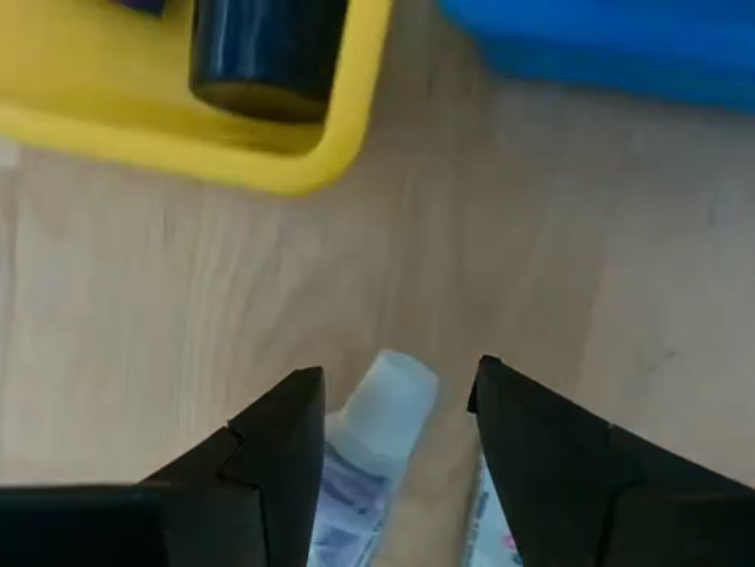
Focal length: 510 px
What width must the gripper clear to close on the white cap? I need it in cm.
1.7cm.

